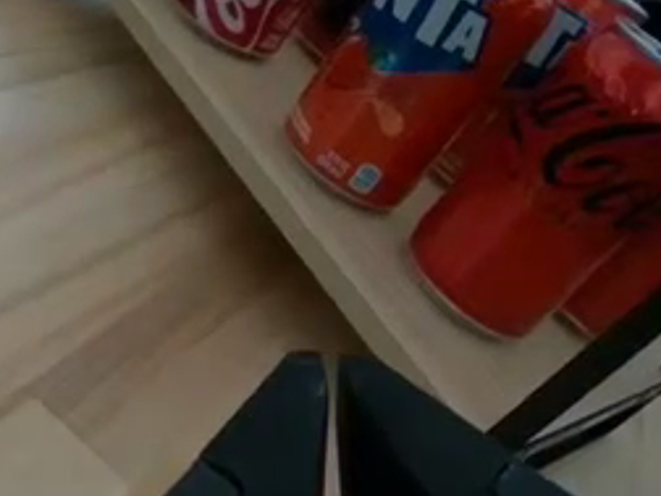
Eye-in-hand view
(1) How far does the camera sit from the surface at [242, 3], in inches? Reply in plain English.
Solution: The estimated depth of the surface at [242, 3] from the camera is 15.8 inches.
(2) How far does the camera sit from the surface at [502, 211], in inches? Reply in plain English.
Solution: The estimated depth of the surface at [502, 211] from the camera is 12.8 inches.
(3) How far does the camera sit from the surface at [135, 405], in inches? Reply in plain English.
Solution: The estimated depth of the surface at [135, 405] from the camera is 10.7 inches.
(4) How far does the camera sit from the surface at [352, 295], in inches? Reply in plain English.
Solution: The estimated depth of the surface at [352, 295] from the camera is 12.9 inches.
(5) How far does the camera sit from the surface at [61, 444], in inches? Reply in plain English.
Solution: The estimated depth of the surface at [61, 444] from the camera is 9.6 inches.
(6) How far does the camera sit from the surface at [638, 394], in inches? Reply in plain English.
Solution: The estimated depth of the surface at [638, 394] from the camera is 16.4 inches.
